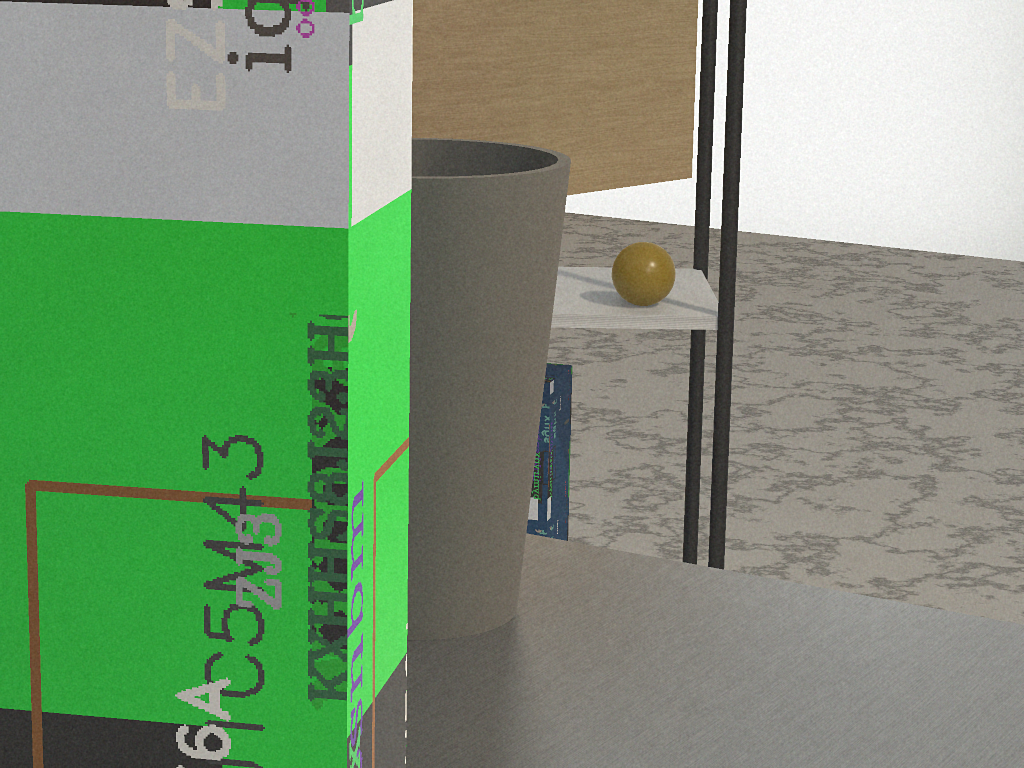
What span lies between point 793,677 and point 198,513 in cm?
25.4

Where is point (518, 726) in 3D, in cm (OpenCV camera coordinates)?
(0.1, 7.4, 51.9)

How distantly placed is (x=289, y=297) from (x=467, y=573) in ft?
0.852

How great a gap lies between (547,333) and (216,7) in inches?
10.59

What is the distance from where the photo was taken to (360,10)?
314mm

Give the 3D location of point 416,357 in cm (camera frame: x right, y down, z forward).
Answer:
(-2.2, -0.6, 55.0)

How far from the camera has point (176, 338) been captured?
12.70 inches

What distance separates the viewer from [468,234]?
0.543m

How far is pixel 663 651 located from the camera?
56.8 centimetres

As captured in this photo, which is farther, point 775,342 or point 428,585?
point 775,342

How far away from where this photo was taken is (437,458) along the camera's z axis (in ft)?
1.833

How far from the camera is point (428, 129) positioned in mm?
5497

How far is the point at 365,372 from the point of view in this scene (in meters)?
0.329

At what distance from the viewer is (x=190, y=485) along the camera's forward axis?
327mm

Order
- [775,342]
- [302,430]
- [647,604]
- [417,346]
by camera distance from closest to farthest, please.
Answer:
[302,430], [417,346], [647,604], [775,342]

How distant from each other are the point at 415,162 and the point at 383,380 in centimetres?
27.0

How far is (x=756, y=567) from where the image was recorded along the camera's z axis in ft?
9.634

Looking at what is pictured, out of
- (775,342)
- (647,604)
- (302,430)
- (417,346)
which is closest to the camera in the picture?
(302,430)

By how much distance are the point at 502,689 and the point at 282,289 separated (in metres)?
0.239

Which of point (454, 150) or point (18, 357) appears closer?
point (18, 357)

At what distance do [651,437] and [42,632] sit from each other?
3.231 m

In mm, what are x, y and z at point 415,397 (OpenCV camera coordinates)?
(-22, 3, 553)
